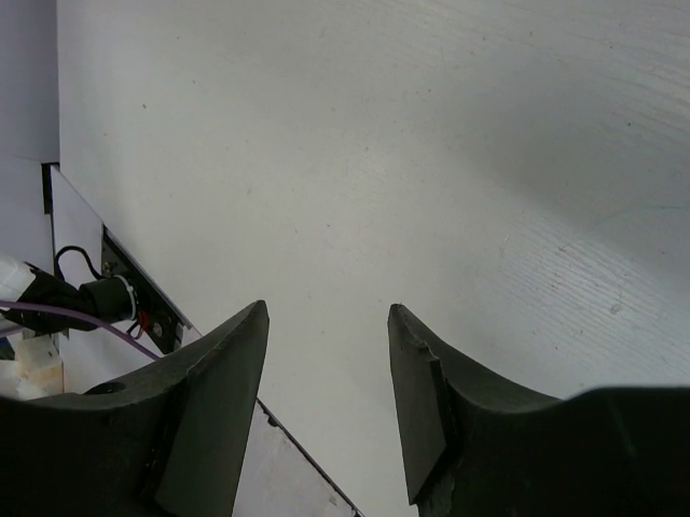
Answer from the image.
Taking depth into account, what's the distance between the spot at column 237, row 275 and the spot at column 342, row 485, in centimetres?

~22.5 cm

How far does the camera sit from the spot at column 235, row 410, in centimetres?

~10.7 cm

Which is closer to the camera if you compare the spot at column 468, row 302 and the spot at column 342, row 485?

The spot at column 468, row 302

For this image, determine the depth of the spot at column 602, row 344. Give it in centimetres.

~22.5 cm

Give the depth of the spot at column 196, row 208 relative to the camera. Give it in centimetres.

~45.0 cm

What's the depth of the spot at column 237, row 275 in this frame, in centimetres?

~42.8 cm

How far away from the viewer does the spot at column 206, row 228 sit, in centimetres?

~44.6 cm

